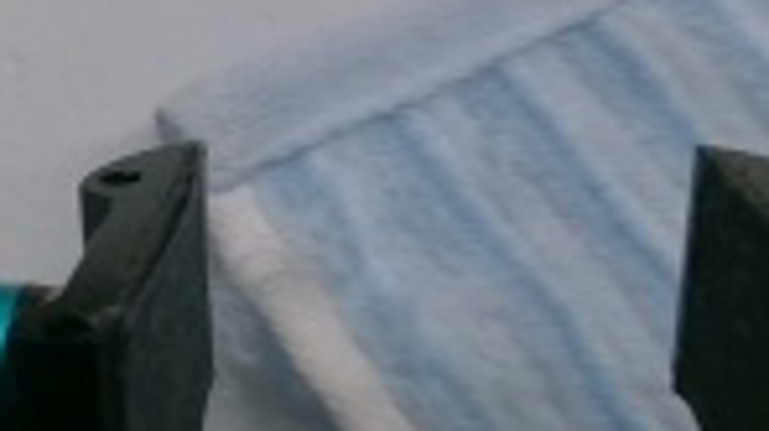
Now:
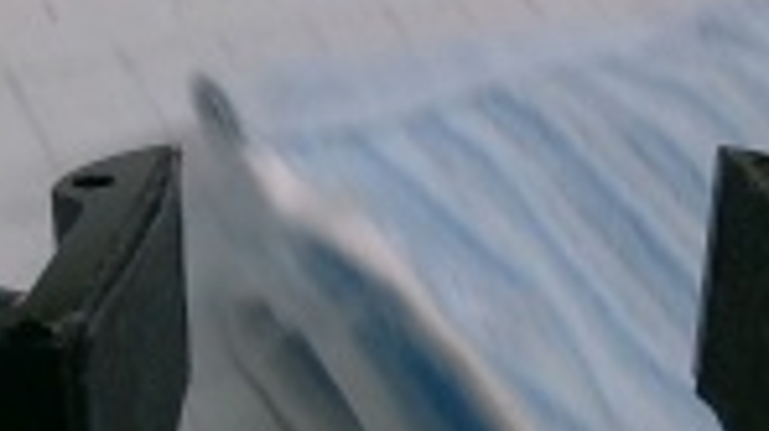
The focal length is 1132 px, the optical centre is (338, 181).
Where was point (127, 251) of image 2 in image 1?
on the gripper
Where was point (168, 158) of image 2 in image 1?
on the gripper
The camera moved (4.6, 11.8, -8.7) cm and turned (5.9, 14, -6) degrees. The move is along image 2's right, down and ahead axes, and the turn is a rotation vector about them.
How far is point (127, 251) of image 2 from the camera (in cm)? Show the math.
Same point in image 1: it moves with the camera, so can't triangulate
Depth ≈ 8.3 cm
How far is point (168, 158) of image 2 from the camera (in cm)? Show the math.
Same point in image 1: it moves with the camera, so can't triangulate
Depth ≈ 9.9 cm
